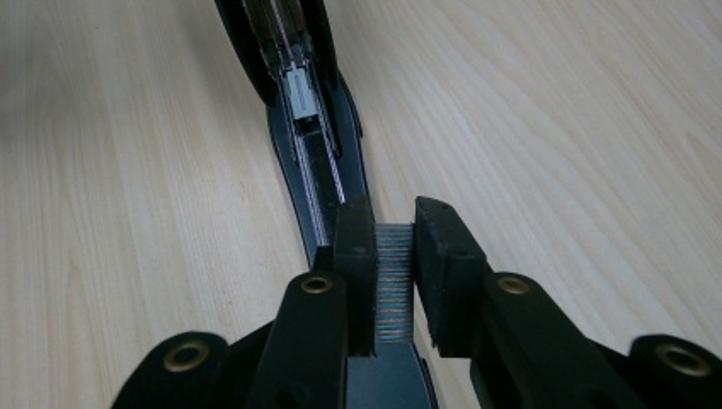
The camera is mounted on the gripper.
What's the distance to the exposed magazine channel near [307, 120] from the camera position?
I'd estimate 19.2 cm.
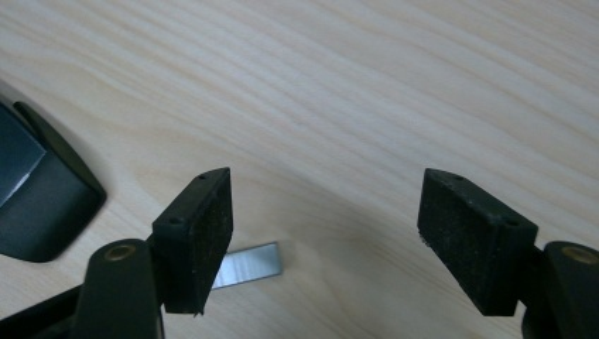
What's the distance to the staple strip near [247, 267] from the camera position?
I'd estimate 12.1 cm.
